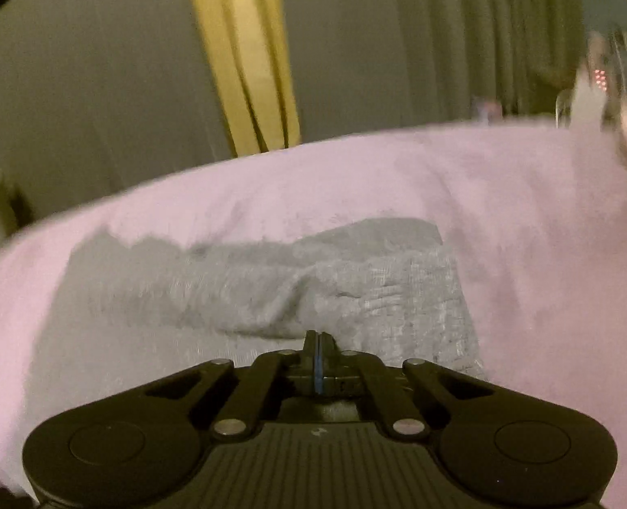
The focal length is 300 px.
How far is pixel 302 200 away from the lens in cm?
35.7

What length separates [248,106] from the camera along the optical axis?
1090 mm

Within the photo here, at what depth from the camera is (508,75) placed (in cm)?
98.2

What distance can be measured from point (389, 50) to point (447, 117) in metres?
0.380

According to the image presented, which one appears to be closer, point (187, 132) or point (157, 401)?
point (157, 401)

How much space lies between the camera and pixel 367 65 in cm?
102.8

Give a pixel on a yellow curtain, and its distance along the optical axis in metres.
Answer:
(250,69), 1.004 metres

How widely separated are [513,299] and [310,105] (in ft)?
3.647

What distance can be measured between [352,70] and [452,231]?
1.021 m

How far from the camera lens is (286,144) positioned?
1.200m

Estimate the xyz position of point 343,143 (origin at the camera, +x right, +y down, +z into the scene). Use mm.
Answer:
(46, -173, 455)

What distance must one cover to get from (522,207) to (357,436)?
1.152ft

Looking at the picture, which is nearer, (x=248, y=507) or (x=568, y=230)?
(x=248, y=507)

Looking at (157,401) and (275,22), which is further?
(275,22)

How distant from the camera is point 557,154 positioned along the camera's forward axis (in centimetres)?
35.7

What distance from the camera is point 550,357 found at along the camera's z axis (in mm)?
181

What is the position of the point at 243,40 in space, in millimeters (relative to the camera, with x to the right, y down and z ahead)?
(-261, -811, 927)

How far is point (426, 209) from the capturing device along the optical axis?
0.319m
